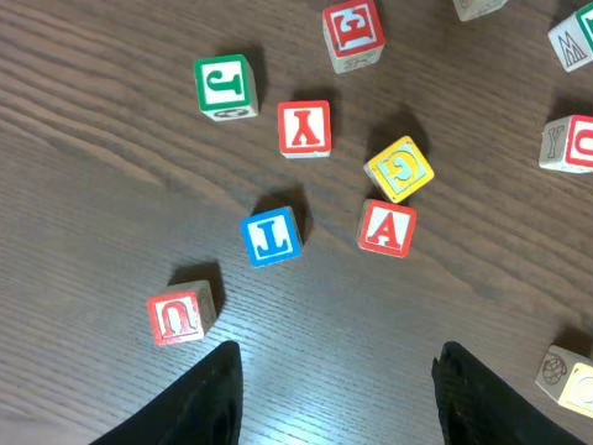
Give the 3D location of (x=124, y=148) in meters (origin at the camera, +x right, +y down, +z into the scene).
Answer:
(-0.113, -0.048, 0.276)

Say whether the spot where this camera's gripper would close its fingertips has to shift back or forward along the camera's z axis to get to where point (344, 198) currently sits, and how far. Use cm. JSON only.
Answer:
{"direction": "forward", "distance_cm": 17.2}

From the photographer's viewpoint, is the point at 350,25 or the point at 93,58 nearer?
the point at 350,25

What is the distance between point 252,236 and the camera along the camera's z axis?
0.24 metres

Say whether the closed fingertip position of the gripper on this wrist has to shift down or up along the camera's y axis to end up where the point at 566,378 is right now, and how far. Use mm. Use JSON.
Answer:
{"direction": "down", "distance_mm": 66}

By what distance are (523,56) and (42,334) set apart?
0.37 metres

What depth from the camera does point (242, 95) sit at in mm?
237

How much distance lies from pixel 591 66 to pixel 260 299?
27.3cm

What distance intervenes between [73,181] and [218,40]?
0.437ft

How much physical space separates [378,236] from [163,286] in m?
0.15

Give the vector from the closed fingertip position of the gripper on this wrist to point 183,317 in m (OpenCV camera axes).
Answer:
(-0.076, 0.023, 0.155)

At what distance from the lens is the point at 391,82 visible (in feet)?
0.85

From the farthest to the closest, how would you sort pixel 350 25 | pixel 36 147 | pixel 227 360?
pixel 36 147 → pixel 350 25 → pixel 227 360

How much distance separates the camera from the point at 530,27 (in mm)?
250

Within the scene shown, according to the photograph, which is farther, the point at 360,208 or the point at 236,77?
the point at 360,208

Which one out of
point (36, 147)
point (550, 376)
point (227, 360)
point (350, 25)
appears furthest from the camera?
point (36, 147)

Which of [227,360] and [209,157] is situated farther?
[209,157]

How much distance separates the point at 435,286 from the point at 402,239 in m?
0.06

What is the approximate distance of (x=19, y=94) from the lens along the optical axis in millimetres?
278

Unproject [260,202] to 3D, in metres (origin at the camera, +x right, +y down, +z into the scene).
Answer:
(-0.024, -0.014, 0.272)

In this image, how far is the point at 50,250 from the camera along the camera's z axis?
284 mm

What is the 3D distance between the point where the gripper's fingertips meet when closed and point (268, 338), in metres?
0.19

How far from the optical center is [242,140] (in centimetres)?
26.9

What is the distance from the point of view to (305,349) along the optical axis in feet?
0.91

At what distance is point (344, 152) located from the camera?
0.870 feet

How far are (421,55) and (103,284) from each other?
262 millimetres

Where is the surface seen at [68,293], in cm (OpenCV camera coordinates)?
(-15.3, 4.8, 28.6)
